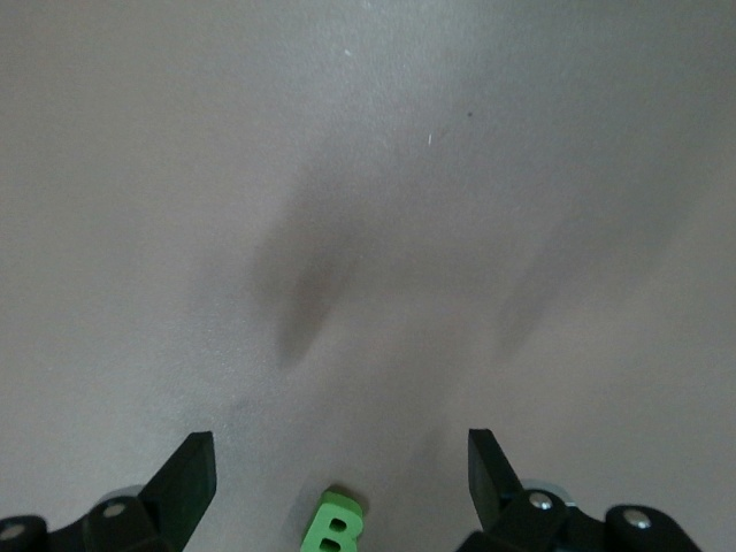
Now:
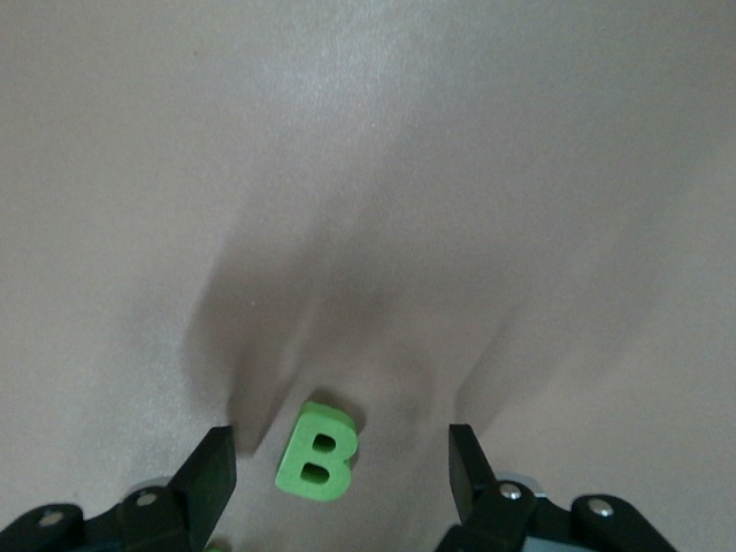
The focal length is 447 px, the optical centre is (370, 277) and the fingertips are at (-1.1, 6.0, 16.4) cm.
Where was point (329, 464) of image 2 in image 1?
[341, 540]
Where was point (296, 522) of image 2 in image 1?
out of view
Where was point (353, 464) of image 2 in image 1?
[359, 539]
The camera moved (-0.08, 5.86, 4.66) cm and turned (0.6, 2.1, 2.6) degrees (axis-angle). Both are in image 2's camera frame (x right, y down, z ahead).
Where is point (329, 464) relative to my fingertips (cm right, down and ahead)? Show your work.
In image 1: (341, 540)
Lens distortion: small
Without the rotation = (341, 540) rotated by (-0.6, -2.1, -2.6) degrees = (336, 548)
Parallax in y = 548 - 464 = 84 px
Pixels from centre = 548 - 277 = 271 px
Depth = (focal length * move down - pixels from centre * move ahead) / parallax = (447 * 5.86 - 271 * 4.66) / 84 = (2619.42 - 1262.86) / 84 = 1356.56 / 84 = 16.1 cm
Right of the camera = (x - centre x) * depth / focal length = (329 - 370) * 16.1 / 447 = -1.5 cm
Down from the camera = (y - centre y) * depth / focal length = (464 - 277) * 16.1 / 447 = 6.7 cm
From the fingertips = (right, down, depth) - fingertips = (-1.5, 6.7, 16.1) - (-1.1, 6.0, 16.4) = (-0.4, 0.7, -0.3) cm
Between the fingers? yes
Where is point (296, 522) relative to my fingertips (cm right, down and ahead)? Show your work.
In image 1: out of view, so can't triangulate
Depth by eye: about 16.5 cm
Right of the camera = (x - centre x) * depth / focal length = (296 - 370) * 16.5 / 447 = -2.7 cm
Down from the camera = (y - centre y) * depth / focal length = (522 - 277) * 16.5 / 447 = 9.0 cm
From the fingertips = (right, down, depth) - fingertips = (-2.7, 9.0, 16.5) - (-1.1, 6.0, 16.4) = (-1.6, 3.0, 0.1) cm
Between the fingers? no
